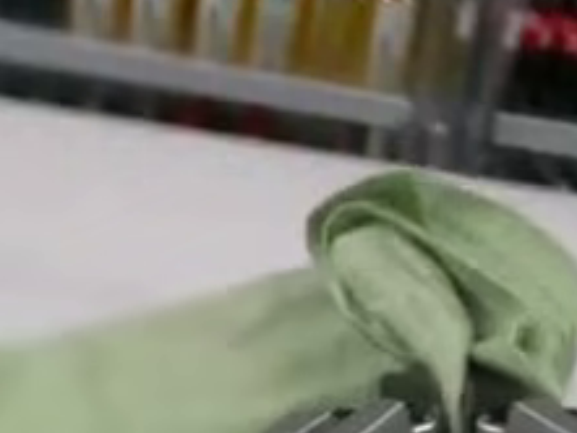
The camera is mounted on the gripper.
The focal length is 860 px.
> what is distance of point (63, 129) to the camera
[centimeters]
57.1 centimeters
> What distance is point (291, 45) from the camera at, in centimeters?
108.1 centimeters
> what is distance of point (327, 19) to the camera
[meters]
1.075 meters
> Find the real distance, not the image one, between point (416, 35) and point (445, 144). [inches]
6.1 inches
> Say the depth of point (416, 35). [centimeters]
108.7 centimeters
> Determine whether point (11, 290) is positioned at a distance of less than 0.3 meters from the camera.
no
